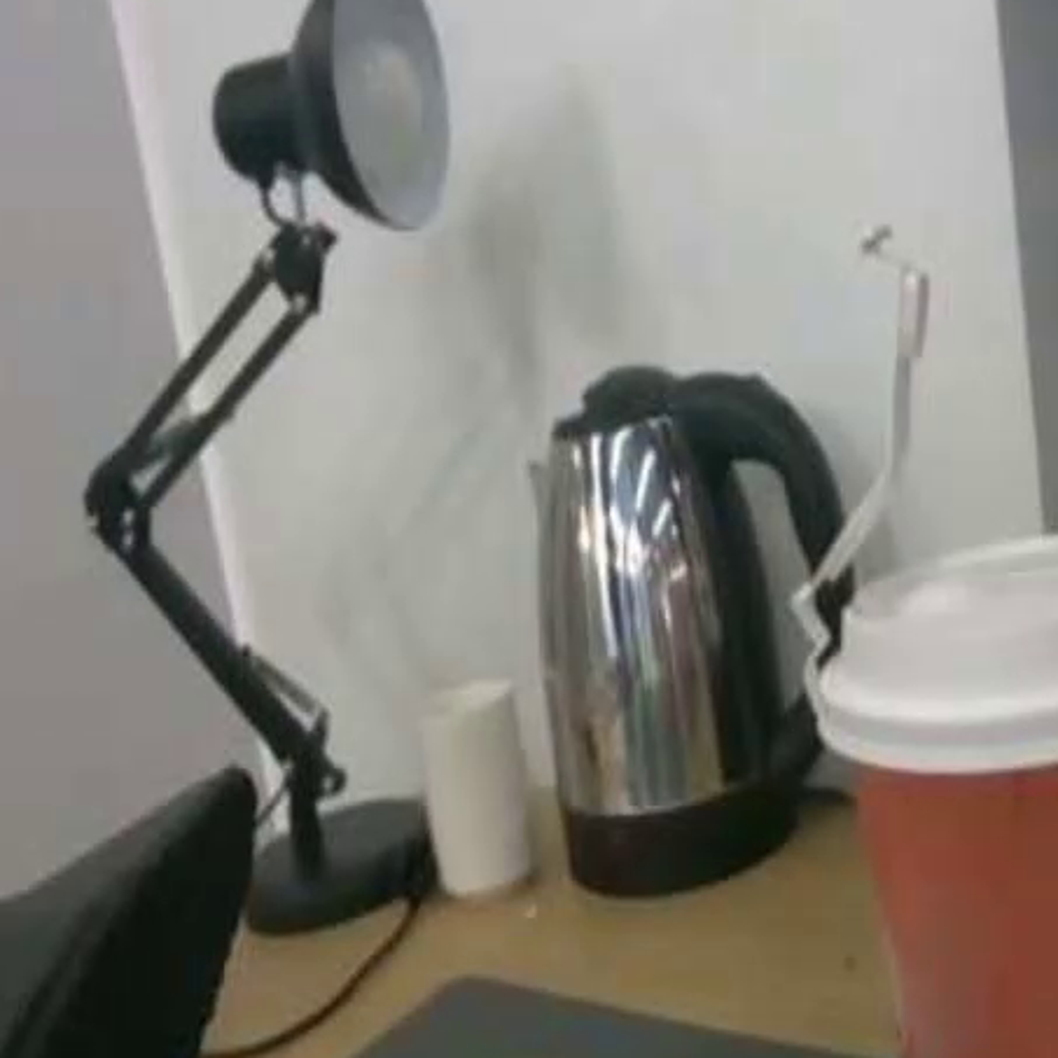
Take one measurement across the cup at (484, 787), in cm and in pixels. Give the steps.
Actual size ≈ 6.7 cm
Edge pixels: (425, 795), (527, 782)
Apparent size = √((527 - 425)² + (795 - 782)²) = 103 px
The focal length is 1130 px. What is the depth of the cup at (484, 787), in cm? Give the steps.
Depth = focal length × actual size / apparent size = 1130 × 6.7 / 103 = 73.5 cm
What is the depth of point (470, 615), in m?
0.976
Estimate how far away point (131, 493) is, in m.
0.839
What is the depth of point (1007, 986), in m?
0.235
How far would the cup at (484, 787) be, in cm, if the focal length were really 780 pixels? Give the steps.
Depth = focal length × actual size / apparent size = 780 × 6.7 / 103 = 50.7 cm
